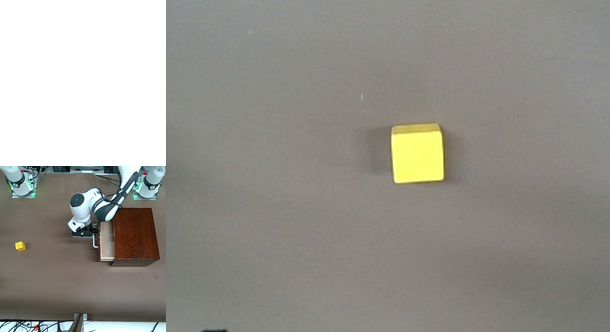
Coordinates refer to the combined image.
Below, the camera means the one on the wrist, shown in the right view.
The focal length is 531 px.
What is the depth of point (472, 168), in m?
0.571
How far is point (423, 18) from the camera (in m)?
0.535
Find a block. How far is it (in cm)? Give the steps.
Pixel: (417, 153)
Endpoints: (416, 125), (419, 182)
Size in the image = sqrt((419 - 416)**2 + (182 - 125)**2) = 57 px
True size ~ 5.8 cm
Depth = focal length * true size / size in the image = 531 * 5.8 / 57 = 54.0 cm
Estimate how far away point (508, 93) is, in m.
0.553
